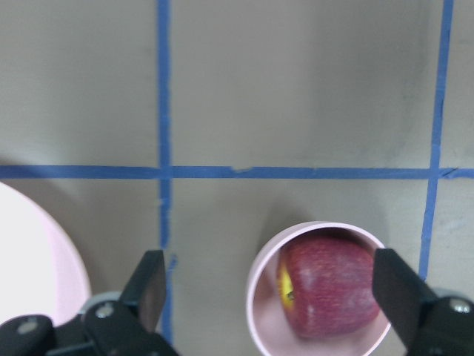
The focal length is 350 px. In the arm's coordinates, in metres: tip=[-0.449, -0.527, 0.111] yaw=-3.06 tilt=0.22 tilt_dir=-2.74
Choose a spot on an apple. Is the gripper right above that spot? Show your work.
Apple: at (324, 270)
Spot straight below the gripper: (227, 202)
Error right in the picture ≈ 0.057 m
Error up in the picture ≈ -0.037 m
Picture right, in the arm's axes = (cos(yaw), sin(yaw)) = (cos(-3.06), sin(-3.06)) = (-0.997, -0.082)
Picture up, in the arm's axes = (-sin(yaw), cos(yaw)) = (0.082, -0.997)
Move = error right × picture right + error up × picture up = 0.057 × (-0.997, -0.082) + (-0.037) × (0.082, -0.997) = (-0.060, 0.032) m
Goal = tip + move = (-0.449, -0.527) + (-0.060, 0.032) = (-0.509, -0.495) m
Length of the move = √((-0.060)² + 0.032²) = 0.068 m
Lined up (within 0.02 m)? 0.068 ≥ 0.02, so no
